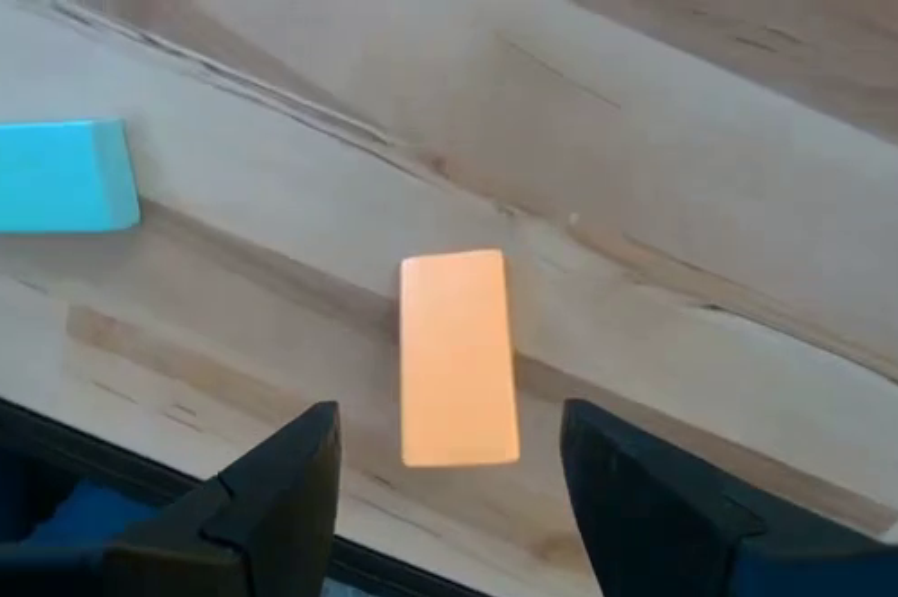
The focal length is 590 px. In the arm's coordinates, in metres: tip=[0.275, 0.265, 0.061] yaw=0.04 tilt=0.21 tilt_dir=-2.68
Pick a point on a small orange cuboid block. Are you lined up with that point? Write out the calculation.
Small orange cuboid block: at (457, 356)
Spot straight below the gripper: (477, 333)
Error right in the image ≈ -0.004 m
Error up in the image ≈ -0.007 m
Image right, in the arm's axes = (cos(yaw), sin(yaw)) = (cos(0.04), sin(0.04)) = (0.999, 0.040)
Image up, in the arm's axes = (-sin(yaw), cos(yaw)) = (-0.040, 0.999)
Move = error right * image right + error up * image up = -0.004 * (0.999, 0.040) + (-0.007) * (-0.040, 0.999) = (-0.004, -0.007) m
Goal = tip + move = (0.275, 0.265) + (-0.004, -0.007) = (0.271, 0.258) m
Length of the move = sqrt((-0.004)^2 + (-0.007)^2) = 0.008 m
Lined up (within 0.02 m)? 0.008 < 0.02, so yes
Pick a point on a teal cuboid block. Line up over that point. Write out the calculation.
Teal cuboid block: at (13, 175)
Spot straight below the gripper: (477, 333)
Error right in the image ≈ -0.130 m
Error up in the image ≈ 0.033 m
Image right, in the arm's axes = (cos(yaw), sin(yaw)) = (cos(0.04), sin(0.04)) = (0.999, 0.040)
Image up, in the arm's axes = (-sin(yaw), cos(yaw)) = (-0.040, 0.999)
Move = error right * image right + error up * image up = -0.130 * (0.999, 0.040) + 0.033 * (-0.040, 0.999) = (-0.131, 0.028) m
Goal = tip + move = (0.275, 0.265) + (-0.131, 0.028) = (0.144, 0.293) m
Length of the move = sqrt((-0.131)^2 + 0.028^2) = 0.134 m
Lined up before moving (within 0.02 m)? 0.134 >= 0.02, so no
